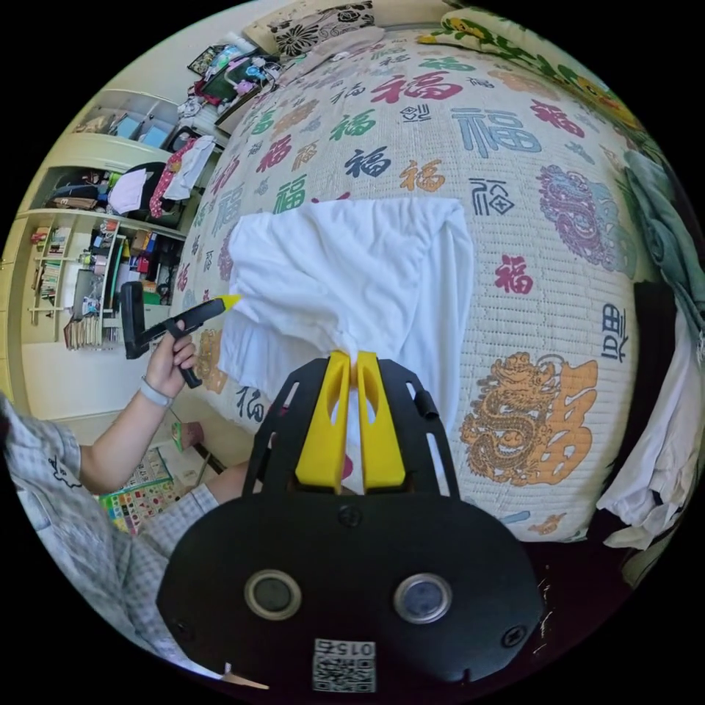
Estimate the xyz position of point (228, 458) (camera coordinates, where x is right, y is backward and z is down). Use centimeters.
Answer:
(-89.3, -120.5, 72.5)

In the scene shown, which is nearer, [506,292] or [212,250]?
[506,292]

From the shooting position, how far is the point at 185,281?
502 mm

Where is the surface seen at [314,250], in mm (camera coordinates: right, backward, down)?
(-49, -232, -128)

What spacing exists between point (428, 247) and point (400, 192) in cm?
9.1

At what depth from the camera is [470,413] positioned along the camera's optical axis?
18.7cm

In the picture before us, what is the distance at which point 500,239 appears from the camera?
0.161 meters

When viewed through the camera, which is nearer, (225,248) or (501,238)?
(501,238)

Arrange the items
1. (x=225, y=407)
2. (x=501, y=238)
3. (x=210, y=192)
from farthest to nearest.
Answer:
(x=210, y=192) → (x=225, y=407) → (x=501, y=238)

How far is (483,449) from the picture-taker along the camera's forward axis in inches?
7.05

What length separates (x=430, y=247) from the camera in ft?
0.623

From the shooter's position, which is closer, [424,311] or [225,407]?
[424,311]

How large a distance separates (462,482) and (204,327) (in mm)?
585

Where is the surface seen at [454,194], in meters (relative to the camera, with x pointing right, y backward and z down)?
(0.113, -0.177, -0.183)

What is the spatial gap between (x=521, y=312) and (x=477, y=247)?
0.079m

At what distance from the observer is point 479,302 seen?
17.9 cm

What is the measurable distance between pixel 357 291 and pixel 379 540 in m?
0.210

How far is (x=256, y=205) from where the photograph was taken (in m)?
0.330

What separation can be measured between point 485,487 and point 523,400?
105 mm

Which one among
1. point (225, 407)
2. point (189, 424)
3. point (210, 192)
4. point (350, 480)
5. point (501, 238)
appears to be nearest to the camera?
point (501, 238)

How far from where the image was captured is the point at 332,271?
0.736 ft

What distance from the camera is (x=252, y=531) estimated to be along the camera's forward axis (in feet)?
0.124

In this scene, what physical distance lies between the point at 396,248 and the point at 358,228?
2.13 inches
